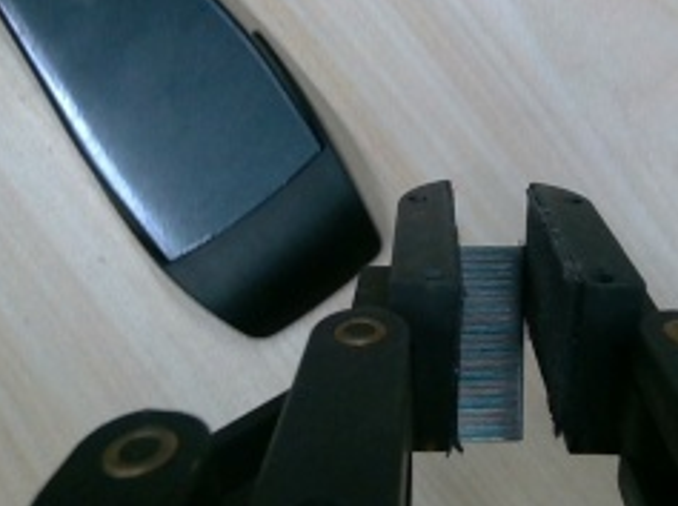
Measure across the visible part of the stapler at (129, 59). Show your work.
True size ≈ 4.4 cm
Endpoints: (57, 108), (219, 0)
Size in pixels = √((219 − 57)² + (108 − 0)²) = 195 px
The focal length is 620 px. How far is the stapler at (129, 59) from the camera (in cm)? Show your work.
Distance from the camera = focal length × true size ÷ size in pixels = 620 × 4.4 ÷ 195 = 14.0 cm
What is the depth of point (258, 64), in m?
0.140
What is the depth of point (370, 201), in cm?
15.2
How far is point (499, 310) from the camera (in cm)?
9.8
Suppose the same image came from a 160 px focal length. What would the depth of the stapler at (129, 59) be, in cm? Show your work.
Distance from the camera = focal length × true size ÷ size in pixels = 160 × 4.4 ÷ 195 = 3.6 cm
